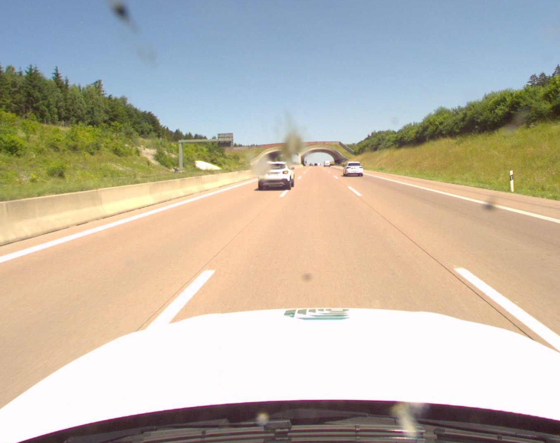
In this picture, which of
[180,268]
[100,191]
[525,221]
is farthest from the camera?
[100,191]

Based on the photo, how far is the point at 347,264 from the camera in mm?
5918

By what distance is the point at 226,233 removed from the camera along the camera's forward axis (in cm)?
884

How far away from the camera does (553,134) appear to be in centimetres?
2688

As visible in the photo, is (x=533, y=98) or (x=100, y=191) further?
(x=533, y=98)

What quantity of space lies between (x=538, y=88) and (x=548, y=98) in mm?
5008

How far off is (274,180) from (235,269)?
532 inches

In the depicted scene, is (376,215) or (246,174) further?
(246,174)

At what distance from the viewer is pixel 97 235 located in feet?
30.1

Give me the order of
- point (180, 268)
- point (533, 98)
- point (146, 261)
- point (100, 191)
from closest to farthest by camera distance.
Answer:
point (180, 268) → point (146, 261) → point (100, 191) → point (533, 98)

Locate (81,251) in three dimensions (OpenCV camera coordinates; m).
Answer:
(-3.48, 0.46, 7.53)

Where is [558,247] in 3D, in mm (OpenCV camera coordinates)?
(4708, 438, 6510)

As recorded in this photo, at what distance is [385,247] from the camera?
276 inches

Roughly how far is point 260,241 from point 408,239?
283 cm

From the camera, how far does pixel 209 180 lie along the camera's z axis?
23984 millimetres

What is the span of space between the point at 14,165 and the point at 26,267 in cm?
4731

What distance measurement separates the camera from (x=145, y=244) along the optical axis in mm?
8038

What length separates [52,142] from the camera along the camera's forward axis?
55.6 m

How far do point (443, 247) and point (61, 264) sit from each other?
624cm

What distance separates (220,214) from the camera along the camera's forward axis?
12150mm

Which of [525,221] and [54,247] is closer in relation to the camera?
[54,247]

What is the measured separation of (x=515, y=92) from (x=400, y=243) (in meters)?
42.6

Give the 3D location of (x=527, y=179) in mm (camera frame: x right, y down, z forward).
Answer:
(13981, -2282, 21299)
